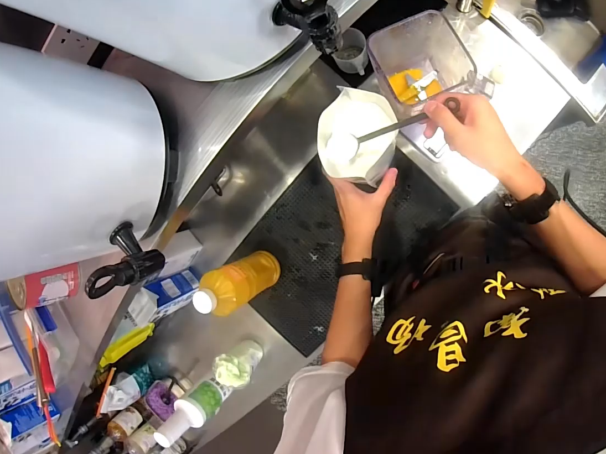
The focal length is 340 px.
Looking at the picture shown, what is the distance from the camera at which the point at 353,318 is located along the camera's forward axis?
0.494 m

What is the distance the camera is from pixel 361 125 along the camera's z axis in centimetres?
50.8

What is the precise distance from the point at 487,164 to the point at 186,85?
369 millimetres

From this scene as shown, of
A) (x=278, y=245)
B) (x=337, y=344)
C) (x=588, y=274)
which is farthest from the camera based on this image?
(x=278, y=245)

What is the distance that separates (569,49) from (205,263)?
1254 millimetres

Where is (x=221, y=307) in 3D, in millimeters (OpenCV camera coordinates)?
(-142, 136, 559)

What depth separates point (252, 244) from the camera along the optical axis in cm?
78.2

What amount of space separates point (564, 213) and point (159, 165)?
0.462 m

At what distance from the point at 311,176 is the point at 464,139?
41.5 cm

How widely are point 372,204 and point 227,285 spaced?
283mm

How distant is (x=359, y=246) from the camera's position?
54.8 centimetres

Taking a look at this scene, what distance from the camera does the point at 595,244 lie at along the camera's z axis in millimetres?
287

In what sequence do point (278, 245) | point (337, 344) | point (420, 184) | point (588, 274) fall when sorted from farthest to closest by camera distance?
point (278, 245) → point (420, 184) → point (337, 344) → point (588, 274)

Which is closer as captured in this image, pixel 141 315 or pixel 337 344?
pixel 337 344

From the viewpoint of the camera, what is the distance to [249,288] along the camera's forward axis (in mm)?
616

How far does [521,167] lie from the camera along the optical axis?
327mm

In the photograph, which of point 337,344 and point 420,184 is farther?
point 420,184

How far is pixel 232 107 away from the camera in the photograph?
1.182 ft

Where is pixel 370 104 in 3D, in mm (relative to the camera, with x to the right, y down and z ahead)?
(104, -196, 511)

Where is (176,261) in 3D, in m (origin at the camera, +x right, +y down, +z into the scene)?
(-0.290, 0.080, 0.737)

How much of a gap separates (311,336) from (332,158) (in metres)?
0.436

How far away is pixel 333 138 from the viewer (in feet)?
1.655

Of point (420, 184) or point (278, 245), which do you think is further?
point (278, 245)
